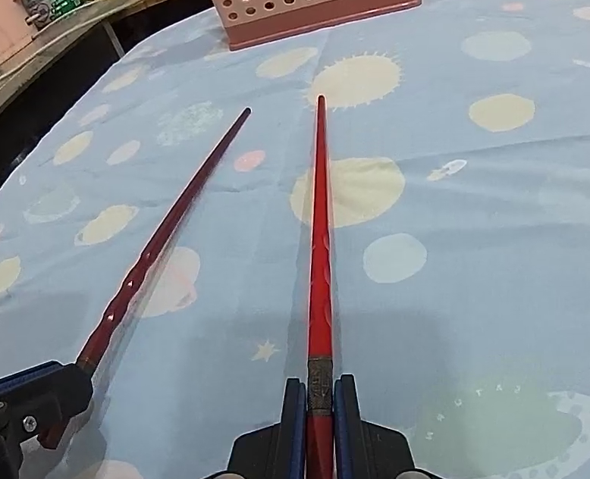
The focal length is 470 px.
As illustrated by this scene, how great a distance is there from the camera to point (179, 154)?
0.984 ft

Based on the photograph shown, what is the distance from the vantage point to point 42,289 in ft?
0.814

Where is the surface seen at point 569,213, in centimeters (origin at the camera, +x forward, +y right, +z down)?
(16.2, 10.8, -1.2)

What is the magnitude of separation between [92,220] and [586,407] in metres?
0.280

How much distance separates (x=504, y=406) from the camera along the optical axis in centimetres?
12.2

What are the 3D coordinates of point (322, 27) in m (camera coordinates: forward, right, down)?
(0.391, 0.023, -0.190)

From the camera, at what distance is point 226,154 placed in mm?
278

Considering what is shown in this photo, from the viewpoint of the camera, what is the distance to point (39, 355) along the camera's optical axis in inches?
8.22

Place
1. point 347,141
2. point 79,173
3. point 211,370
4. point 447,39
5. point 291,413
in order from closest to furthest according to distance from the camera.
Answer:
point 291,413
point 211,370
point 347,141
point 447,39
point 79,173

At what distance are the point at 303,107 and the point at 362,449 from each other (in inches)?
9.42

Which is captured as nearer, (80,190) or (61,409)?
(61,409)

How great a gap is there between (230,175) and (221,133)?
0.184 feet

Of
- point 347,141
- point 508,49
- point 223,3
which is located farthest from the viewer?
point 223,3

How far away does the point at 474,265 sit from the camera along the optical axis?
0.532 ft

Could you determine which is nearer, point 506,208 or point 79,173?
point 506,208

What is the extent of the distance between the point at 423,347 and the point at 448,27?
10.53 inches

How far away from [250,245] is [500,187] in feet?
0.367

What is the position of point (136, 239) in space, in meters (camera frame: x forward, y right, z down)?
(0.247, -0.086, -0.001)

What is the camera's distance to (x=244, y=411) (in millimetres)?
151

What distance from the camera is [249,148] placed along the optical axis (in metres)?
0.274

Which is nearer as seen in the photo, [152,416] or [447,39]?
[152,416]

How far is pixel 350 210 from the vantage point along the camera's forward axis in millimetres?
205

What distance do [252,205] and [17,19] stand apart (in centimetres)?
79.1
